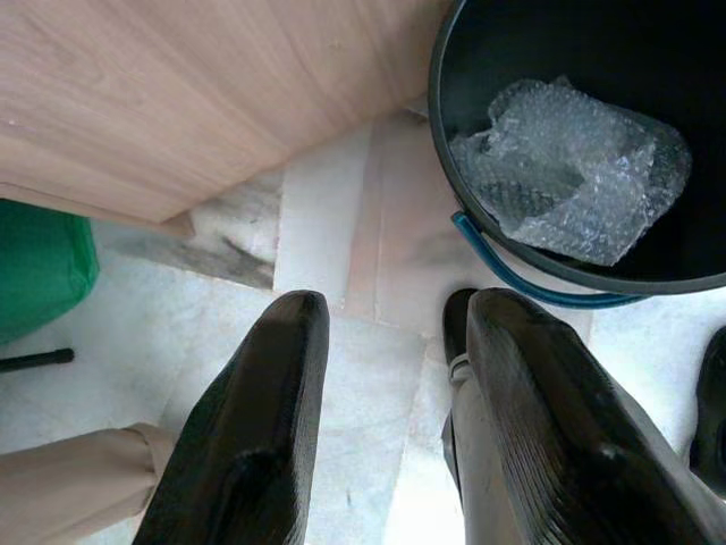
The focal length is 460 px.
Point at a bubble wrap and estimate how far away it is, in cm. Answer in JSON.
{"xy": [573, 170], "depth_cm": 48.8}
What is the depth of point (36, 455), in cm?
44.6
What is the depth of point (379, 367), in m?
0.623
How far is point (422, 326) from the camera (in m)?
0.614
